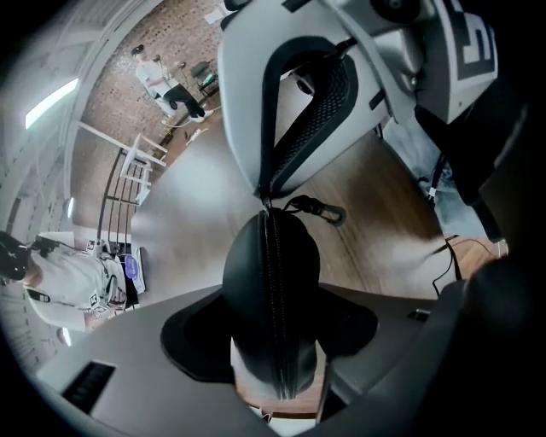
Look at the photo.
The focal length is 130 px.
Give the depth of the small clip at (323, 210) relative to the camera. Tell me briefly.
About 22.4 centimetres from the camera.
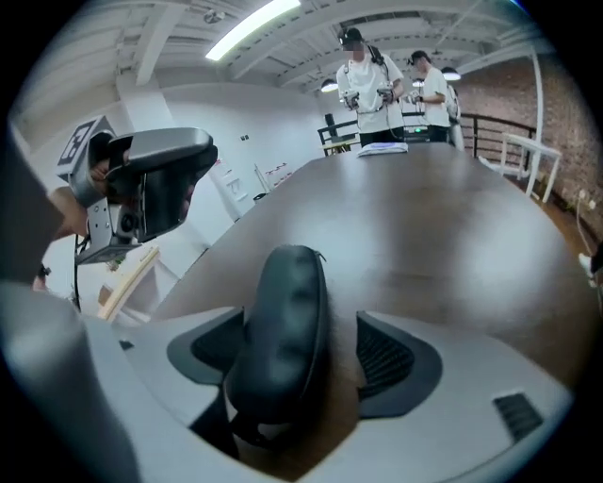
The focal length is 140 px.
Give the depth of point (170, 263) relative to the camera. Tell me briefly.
About 155.6 centimetres from the camera.
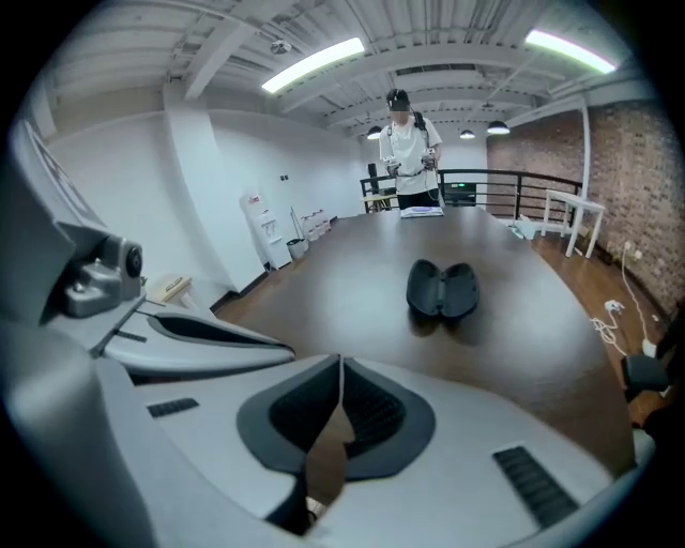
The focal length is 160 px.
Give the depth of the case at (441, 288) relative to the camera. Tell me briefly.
About 30.0 centimetres from the camera.
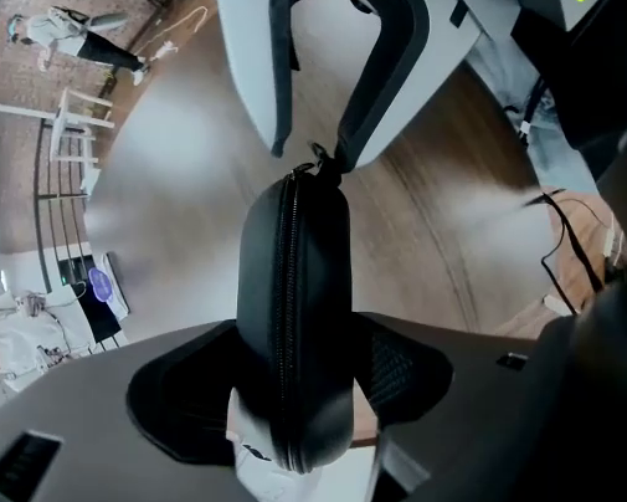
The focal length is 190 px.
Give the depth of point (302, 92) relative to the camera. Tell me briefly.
About 20.5 centimetres from the camera.
